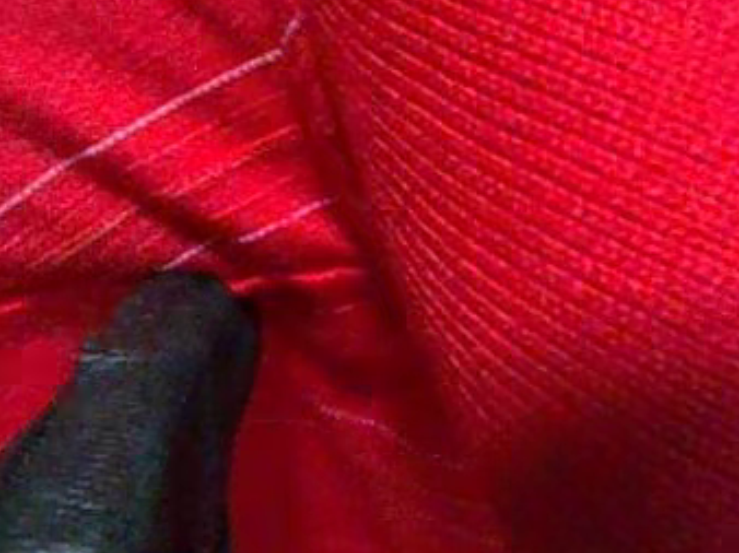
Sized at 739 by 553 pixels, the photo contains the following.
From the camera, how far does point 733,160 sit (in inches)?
2.14

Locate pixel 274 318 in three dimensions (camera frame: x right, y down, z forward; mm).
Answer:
(-11, 5, 105)

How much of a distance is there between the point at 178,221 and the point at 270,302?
16mm

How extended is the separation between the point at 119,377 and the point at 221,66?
0.104ft

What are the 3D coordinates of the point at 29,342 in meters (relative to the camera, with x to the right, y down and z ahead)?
(-0.038, 0.007, 0.100)

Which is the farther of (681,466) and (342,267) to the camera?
(342,267)

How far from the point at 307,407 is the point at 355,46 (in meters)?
0.060

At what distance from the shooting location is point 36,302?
97mm

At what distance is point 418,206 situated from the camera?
6.5 centimetres

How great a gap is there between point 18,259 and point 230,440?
3.0cm

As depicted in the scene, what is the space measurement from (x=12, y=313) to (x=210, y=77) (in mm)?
35

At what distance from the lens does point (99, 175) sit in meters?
0.090

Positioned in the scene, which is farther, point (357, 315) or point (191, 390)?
point (357, 315)

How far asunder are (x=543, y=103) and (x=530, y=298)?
1.3cm

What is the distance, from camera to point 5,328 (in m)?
0.100

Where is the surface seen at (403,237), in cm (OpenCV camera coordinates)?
(0.3, -0.3, 6.9)

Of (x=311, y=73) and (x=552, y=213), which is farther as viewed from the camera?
(x=311, y=73)

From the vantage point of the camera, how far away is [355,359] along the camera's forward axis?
10.9cm

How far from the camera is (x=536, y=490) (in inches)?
2.64

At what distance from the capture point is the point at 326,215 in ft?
0.311

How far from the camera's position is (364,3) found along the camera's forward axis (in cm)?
6.5
